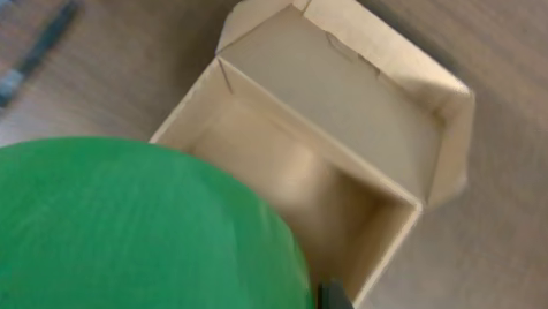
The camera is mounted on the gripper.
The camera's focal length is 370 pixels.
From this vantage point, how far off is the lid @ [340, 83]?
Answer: 0.325 meters
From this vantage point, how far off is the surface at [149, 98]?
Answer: 0.381 meters
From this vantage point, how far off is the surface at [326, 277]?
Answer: 0.364 meters
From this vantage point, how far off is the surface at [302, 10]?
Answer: 0.369 meters
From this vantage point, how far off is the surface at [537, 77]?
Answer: 0.382 meters
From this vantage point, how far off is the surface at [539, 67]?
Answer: 0.383 meters
